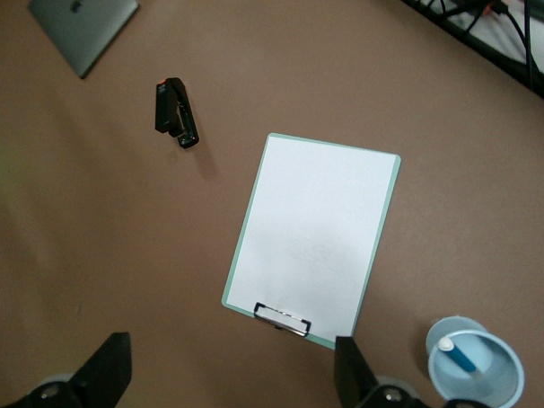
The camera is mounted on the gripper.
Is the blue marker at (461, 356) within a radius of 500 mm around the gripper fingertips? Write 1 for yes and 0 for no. 1
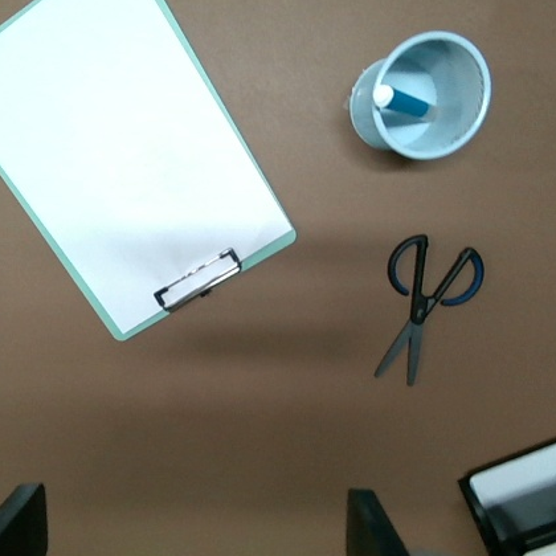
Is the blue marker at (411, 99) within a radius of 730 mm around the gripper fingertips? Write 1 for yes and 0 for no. 1
